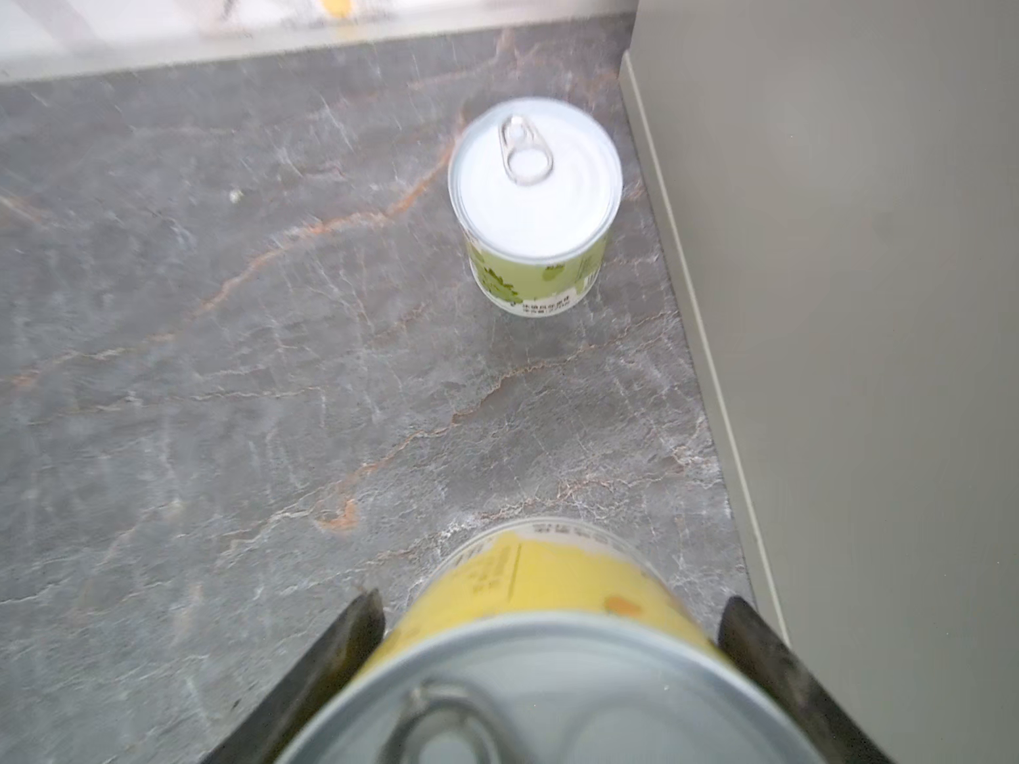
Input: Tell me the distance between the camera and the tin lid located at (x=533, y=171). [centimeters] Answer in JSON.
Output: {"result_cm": 19.2}
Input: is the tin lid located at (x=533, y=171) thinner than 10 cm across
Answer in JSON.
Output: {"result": true}
